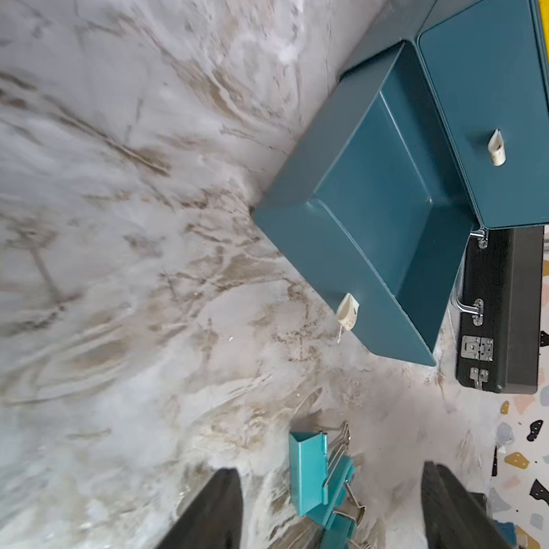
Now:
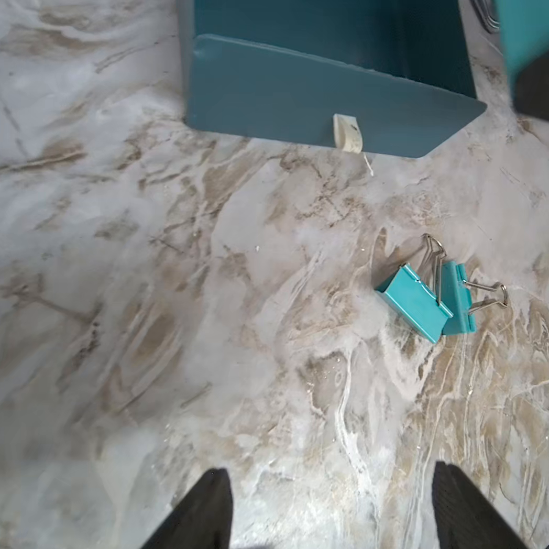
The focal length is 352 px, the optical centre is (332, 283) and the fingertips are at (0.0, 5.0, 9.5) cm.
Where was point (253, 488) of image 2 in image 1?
out of view
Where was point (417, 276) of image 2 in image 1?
[326, 450]
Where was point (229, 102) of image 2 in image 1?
[294, 233]
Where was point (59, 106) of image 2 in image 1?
[179, 131]
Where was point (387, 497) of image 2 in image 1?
out of view
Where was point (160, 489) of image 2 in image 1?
out of view
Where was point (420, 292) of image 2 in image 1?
[319, 463]
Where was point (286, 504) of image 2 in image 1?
out of view
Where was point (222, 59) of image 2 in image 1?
[316, 218]
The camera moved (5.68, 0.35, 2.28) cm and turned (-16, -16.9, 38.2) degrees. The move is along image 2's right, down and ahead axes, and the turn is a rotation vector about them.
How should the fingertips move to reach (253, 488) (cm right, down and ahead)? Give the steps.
In image 1: out of view, so can't triangulate
Estimated depth ≈ 18.9 cm
Right of the camera ≈ -4.2 cm
Down from the camera ≈ 10.2 cm
From the fingertips = (right, down, depth) - fingertips = (-4.2, 10.2, 18.9) - (0.0, 5.0, 9.5) = (-4.2, 5.2, 9.4) cm
Between the fingers? no
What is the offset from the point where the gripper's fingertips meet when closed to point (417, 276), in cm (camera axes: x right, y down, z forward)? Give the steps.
In image 1: (326, 450)
Lens distortion: small, but non-square pixels can throw off triangulation
Estimated depth ≈ 23.5 cm
Right of the camera = (x - centre x) * depth / focal length = (417 - 332) * 23.5 / 352 = 5.7 cm
Down from the camera = (y - centre y) * depth / focal length = (276 - 283) * 23.5 / 352 = -0.5 cm
From the fingertips = (right, down, depth) - fingertips = (5.7, -0.5, 23.5) - (0.0, 5.0, 9.5) = (5.7, -5.5, 14.0) cm
Between the fingers? no
